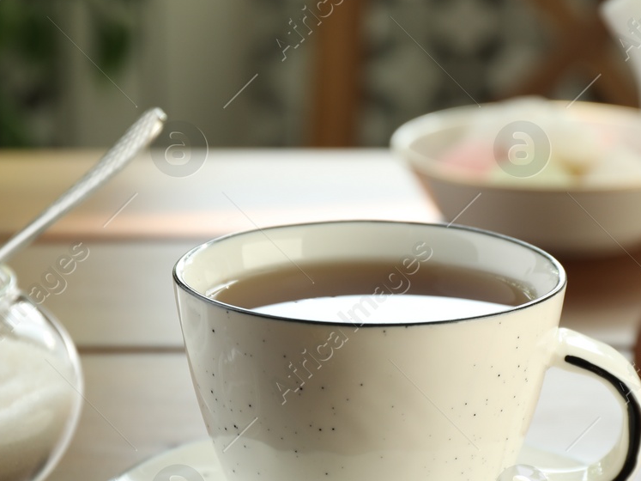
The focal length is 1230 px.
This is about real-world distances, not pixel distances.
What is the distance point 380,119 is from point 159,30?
16.3 inches

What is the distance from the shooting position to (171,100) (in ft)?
7.21

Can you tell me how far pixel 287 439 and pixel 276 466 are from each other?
0.01 metres

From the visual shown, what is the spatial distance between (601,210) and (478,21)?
4.49 ft

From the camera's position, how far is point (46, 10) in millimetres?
2036

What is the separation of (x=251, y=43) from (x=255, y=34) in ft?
0.06

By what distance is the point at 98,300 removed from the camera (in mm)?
724

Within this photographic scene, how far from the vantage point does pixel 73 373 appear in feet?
1.59

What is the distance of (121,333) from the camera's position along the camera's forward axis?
2.20ft

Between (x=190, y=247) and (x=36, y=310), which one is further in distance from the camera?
(x=190, y=247)

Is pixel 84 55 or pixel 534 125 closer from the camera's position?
pixel 534 125

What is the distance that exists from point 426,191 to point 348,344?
1.54ft

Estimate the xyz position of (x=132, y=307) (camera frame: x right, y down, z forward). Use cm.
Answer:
(-11, 4, 71)

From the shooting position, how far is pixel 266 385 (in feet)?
1.22

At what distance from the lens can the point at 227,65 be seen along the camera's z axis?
7.27 feet

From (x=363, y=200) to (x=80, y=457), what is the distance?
45cm

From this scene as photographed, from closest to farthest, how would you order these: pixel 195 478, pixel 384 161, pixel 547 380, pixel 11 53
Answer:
pixel 195 478, pixel 547 380, pixel 384 161, pixel 11 53

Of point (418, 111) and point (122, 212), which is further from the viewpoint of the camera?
point (418, 111)

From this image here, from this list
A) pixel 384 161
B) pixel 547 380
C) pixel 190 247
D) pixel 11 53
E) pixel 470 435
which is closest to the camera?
pixel 470 435

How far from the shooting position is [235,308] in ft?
1.21

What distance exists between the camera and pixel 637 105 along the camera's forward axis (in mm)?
1822

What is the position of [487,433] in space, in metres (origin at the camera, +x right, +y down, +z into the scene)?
(0.05, 0.06, 0.39)

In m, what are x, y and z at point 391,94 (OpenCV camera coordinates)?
(0.12, -0.25, 2.15)
